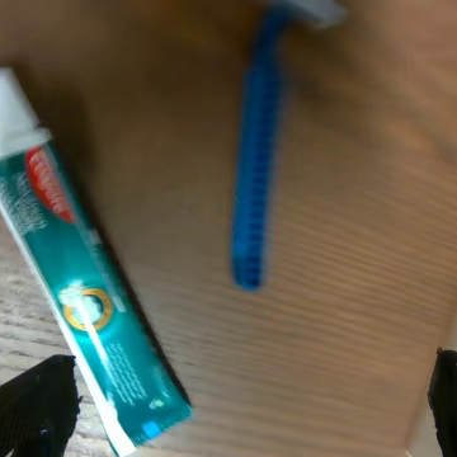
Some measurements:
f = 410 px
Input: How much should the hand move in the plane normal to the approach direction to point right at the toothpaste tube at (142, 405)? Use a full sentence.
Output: The alignment correction needed for the toothpaste tube at (142, 405) in the tool frame is 1.5 inches left and 2.3 inches down.
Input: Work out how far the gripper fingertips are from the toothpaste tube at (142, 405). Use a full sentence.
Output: The toothpaste tube at (142, 405) is located 3.3 inches from the end effector's fingertips.
